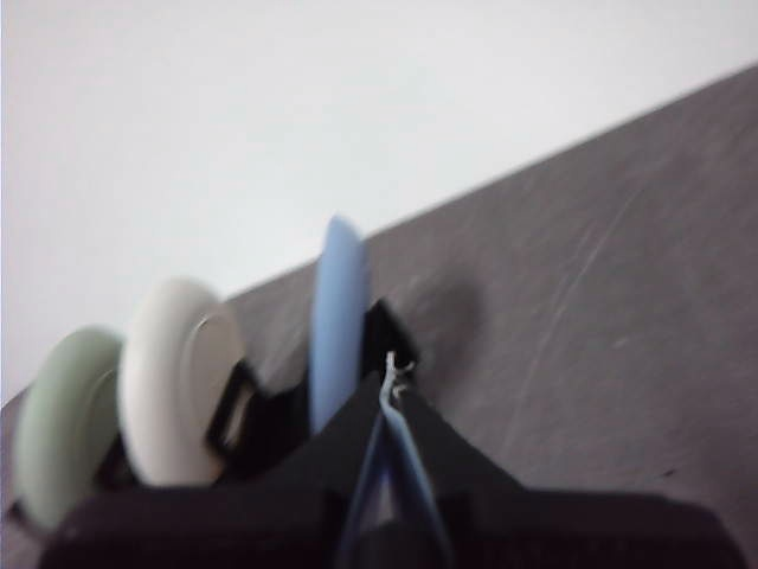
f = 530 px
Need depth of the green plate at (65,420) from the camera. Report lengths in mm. 453 millimeters
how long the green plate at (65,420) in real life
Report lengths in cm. 17.8 centimeters
